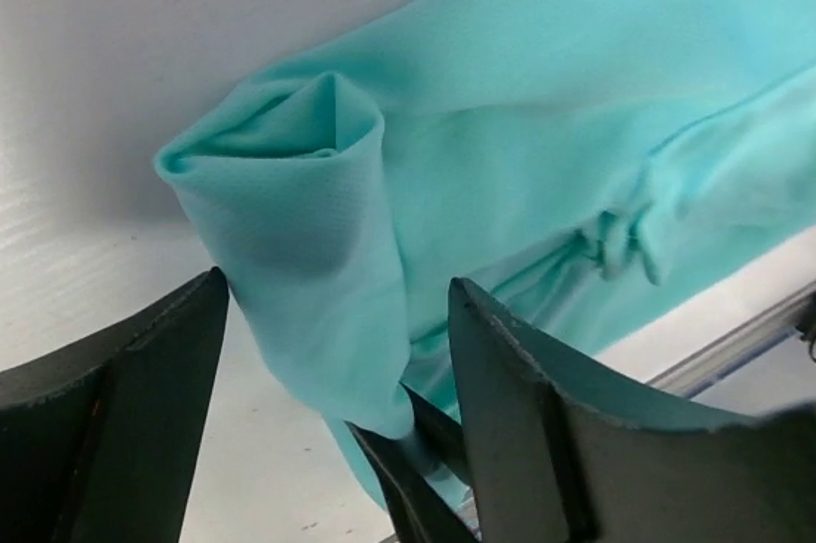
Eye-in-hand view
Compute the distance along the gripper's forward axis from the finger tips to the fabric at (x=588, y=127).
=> The fabric at (x=588, y=127): 2.4 in.
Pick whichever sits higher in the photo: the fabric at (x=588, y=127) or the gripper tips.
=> The fabric at (x=588, y=127) is higher in the photo.
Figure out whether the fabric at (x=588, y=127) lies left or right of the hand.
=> right
